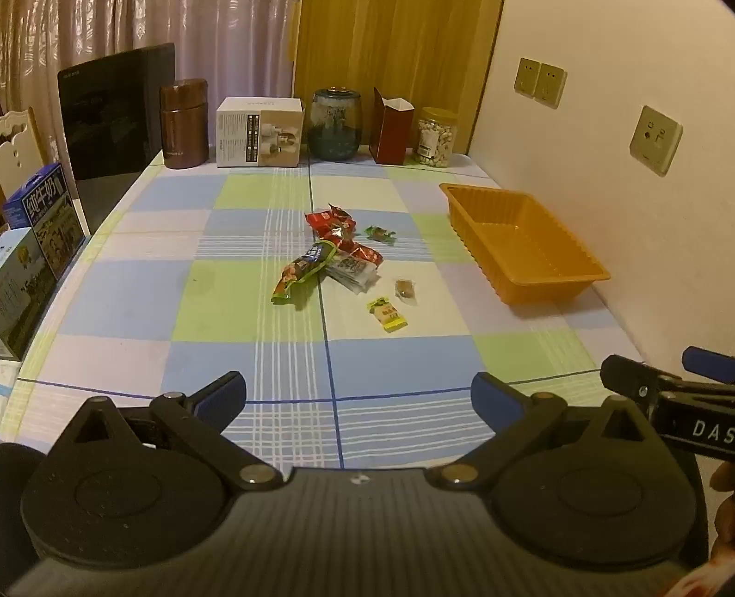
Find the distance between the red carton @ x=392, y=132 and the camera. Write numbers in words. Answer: Seventy-one centimetres
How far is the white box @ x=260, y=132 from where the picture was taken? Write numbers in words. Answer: Sixty-three centimetres
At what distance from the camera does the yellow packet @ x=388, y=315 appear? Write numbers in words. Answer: Forty centimetres
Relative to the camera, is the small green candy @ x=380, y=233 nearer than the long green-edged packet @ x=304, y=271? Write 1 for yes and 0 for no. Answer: 0
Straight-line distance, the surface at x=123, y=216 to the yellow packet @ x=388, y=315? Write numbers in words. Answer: Fifty centimetres
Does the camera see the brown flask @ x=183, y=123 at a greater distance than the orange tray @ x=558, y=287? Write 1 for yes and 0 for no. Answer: 1
